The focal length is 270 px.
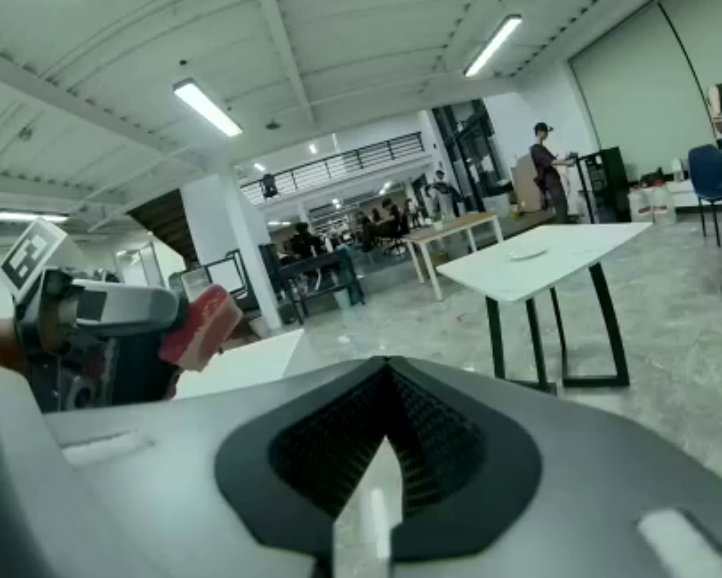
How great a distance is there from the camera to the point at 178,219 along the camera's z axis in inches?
191.34

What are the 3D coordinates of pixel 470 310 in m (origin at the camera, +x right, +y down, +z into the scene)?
(1.021, 0.228, 2.435)

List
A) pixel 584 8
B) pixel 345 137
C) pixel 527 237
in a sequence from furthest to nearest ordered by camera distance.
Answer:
pixel 345 137 > pixel 584 8 > pixel 527 237

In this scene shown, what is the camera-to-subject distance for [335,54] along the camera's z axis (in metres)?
2.198

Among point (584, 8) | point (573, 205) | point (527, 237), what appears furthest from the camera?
point (573, 205)

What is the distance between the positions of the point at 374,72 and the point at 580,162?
3.244 meters

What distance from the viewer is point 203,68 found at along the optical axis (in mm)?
1805

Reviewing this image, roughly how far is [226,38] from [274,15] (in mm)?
518

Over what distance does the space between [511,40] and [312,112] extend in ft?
10.419

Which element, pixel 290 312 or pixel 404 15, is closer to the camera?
pixel 404 15

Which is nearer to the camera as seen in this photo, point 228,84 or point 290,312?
point 228,84

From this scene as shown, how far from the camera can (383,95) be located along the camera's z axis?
362.6 cm

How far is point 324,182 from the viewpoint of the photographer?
16.289 ft

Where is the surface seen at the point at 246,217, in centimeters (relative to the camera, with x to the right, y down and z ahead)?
(-188.5, -109.1, 414.2)

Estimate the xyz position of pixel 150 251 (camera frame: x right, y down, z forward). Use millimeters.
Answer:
(-4693, -608, 5257)

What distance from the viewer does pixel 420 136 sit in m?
4.920

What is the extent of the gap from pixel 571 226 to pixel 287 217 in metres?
4.952

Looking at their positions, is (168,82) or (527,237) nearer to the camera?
(527,237)

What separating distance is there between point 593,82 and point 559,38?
35.05 inches

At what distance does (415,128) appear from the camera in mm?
4903

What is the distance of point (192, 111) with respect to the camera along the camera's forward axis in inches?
95.43

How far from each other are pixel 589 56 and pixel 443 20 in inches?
101.53

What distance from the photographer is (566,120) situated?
10.122 ft
